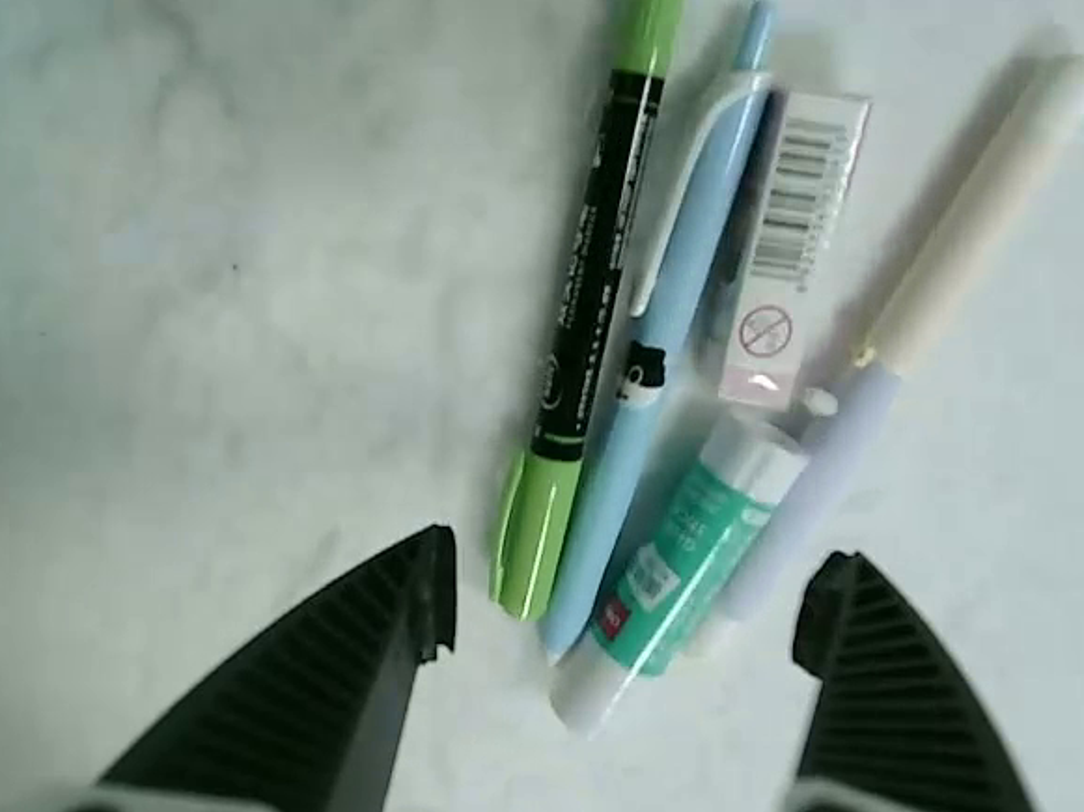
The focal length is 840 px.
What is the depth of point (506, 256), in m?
0.176
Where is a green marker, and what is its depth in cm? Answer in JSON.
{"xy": [543, 480], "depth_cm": 18.5}
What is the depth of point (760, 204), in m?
0.171
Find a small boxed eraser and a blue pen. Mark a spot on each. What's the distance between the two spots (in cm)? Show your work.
Small boxed eraser: at (795, 182), depth ≈ 17.0 cm
Blue pen: at (667, 294), depth ≈ 17.5 cm
Offset across the image ≈ 3.3 cm
Depth offset = 17.5 − 17.0 = 0.5 cm
Straight-line distance = √(offset across the image² + depth offset²) = √(3.3² + 0.5²) = 3.3 cm
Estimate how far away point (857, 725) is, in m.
0.090
